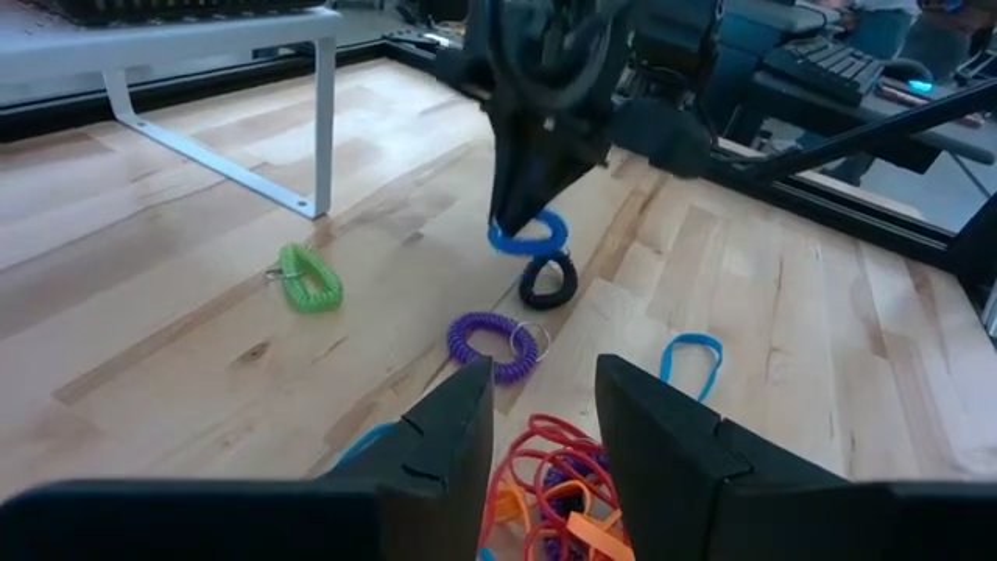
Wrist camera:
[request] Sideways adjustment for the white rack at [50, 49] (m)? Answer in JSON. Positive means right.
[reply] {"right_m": -0.173}
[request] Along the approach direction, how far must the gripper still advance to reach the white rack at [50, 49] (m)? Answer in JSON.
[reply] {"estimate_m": 0.101}
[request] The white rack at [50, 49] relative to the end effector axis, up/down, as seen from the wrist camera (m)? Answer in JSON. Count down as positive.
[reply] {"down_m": -0.074}
